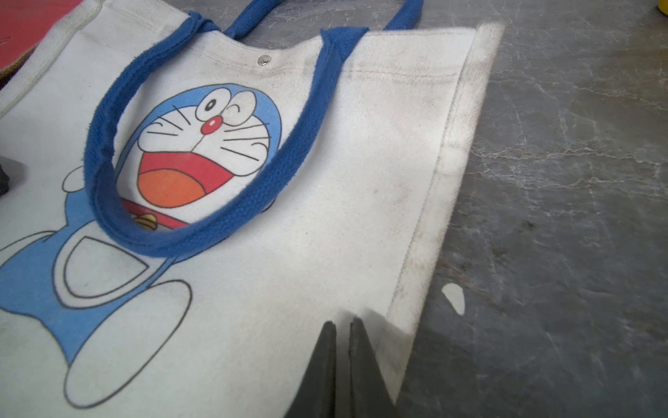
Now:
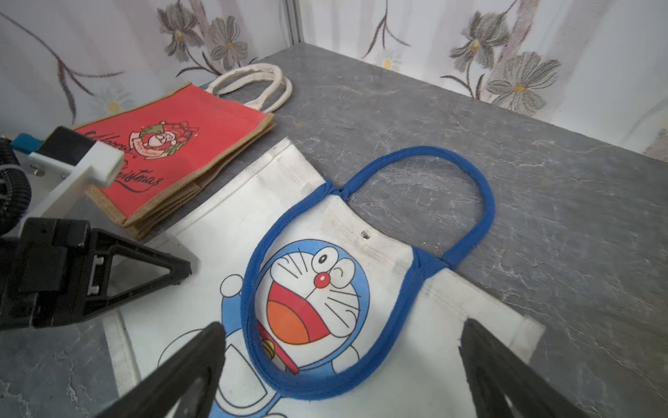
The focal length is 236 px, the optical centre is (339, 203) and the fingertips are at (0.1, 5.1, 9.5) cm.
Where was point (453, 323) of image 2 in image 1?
[387, 90]
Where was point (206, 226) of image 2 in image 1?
[21, 121]
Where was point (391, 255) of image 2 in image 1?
[297, 58]
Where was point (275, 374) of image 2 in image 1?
[144, 236]
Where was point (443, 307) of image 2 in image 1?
[371, 79]
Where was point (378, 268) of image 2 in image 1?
[284, 82]
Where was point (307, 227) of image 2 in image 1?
[180, 77]
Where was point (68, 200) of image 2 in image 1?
out of view
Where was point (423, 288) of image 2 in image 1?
[344, 72]
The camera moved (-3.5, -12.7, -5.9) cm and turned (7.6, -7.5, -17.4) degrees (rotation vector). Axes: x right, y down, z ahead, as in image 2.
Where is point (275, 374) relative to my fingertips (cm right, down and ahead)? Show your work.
Match in image 1: (144, 236)
Lens distortion: small
Corrected for the turn = (144, 236) rotated by (-7.6, 7.5, 17.4) degrees = (184, 212)
Disparity in y = 212 - 374 = -162 px
Pixels from centre = 212 - 203 = 9 px
Depth = (focal length * move down - pixels from centre * move ahead) / disparity = (236 * (-12.7) - 9 * (-5.9)) / (-162) = (-2997.2 - (-53.1)) / (-162) = -2944.1 / (-162) = 18.2 cm
Right of the camera ~ -5.0 cm
Down from the camera ~ 12.4 cm
From the fingertips = (right, down, depth) - fingertips = (-5.0, 12.4, 18.2) - (0.1, 5.1, 9.5) = (-5.1, 7.3, 8.7) cm
Would closing now pinch that exact spot? no
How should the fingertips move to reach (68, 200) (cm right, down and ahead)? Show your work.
Match in image 1: out of view, so can't triangulate
Estimated depth ~ 18.2 cm
Right of the camera = (x - centre x) * depth / focal length = (68 - 339) * 18.2 / 236 = -20.9 cm
Down from the camera = (y - centre y) * depth / focal length = (200 - 203) * 18.2 / 236 = -0.2 cm
From the fingertips = (right, down, depth) - fingertips = (-20.9, -0.2, 18.2) - (0.1, 5.1, 9.5) = (-21.0, -5.3, 8.7) cm
Would closing now pinch that exact spot? no
